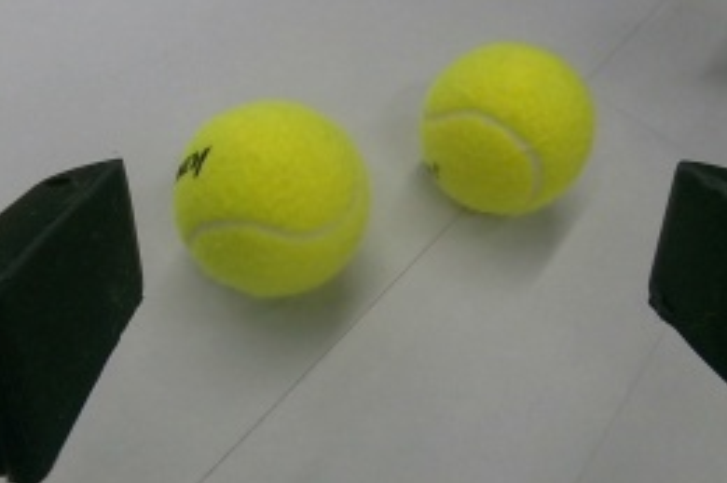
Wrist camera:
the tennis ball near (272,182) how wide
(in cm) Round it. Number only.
6
